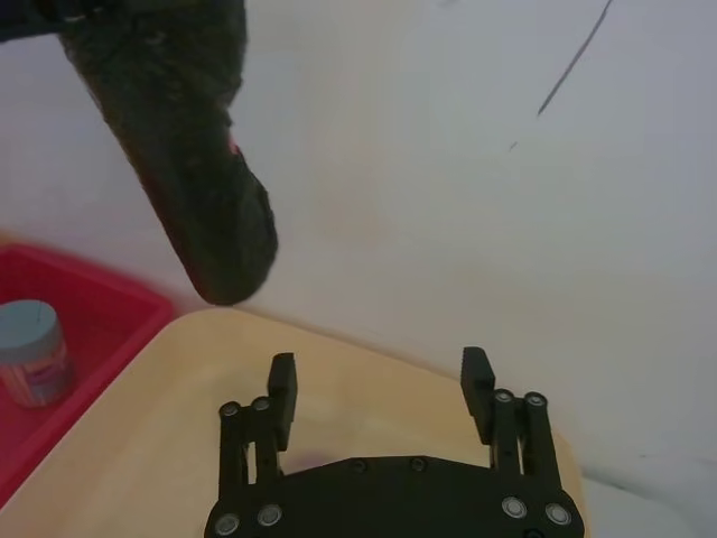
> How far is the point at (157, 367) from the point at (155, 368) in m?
0.002 m
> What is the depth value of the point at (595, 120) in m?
0.243 m
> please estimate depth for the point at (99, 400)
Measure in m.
0.295 m
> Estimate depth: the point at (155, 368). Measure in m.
0.355 m
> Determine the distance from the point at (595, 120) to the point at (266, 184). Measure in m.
0.218 m
